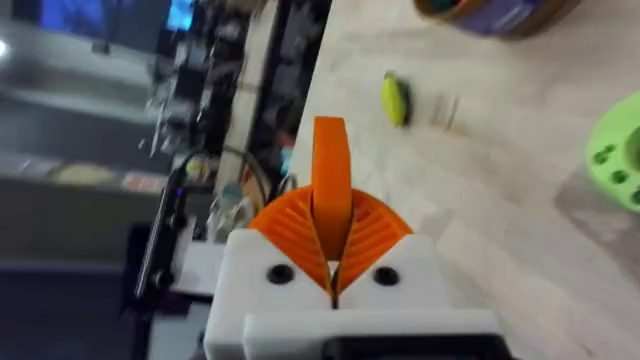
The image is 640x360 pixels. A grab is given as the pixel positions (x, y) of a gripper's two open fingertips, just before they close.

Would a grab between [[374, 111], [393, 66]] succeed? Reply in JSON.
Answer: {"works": false, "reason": "misses"}

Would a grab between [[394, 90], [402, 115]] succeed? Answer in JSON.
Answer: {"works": false, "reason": "too_narrow"}

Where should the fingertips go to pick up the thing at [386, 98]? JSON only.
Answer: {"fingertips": [[388, 120], [408, 72]]}

